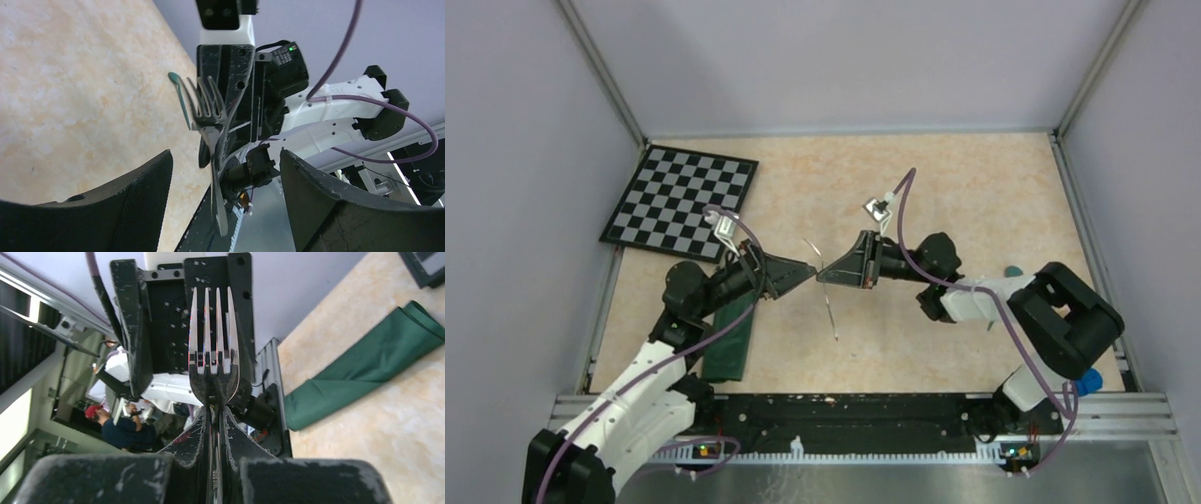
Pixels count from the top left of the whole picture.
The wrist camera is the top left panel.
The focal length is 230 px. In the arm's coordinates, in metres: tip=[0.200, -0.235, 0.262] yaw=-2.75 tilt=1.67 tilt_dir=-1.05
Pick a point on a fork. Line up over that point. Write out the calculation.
Fork: at (211, 121)
Going straight down, the gripper lands at: (54, 249)
Gap right in the picture: about -0.001 m
Gap up in the picture: about 0.044 m
Picture right, in the arm's axes = (cos(yaw), sin(yaw)) = (cos(-2.75), sin(-2.75)) = (-0.924, -0.382)
Picture up, in the arm's axes = (-sin(yaw), cos(yaw)) = (0.382, -0.924)
Move = gap right * picture right + gap up * picture up = -0.001 * (-0.924, -0.382) + 0.044 * (0.382, -0.924) = (0.018, -0.040) m
Goal = tip + move = (0.200, -0.235) + (0.018, -0.040) = (0.218, -0.275) m
Distance to move = sqrt(0.018^2 + (-0.040)^2) = 0.044 m
Lined up before moving (within 0.02 m)? 0.044 >= 0.02, so no
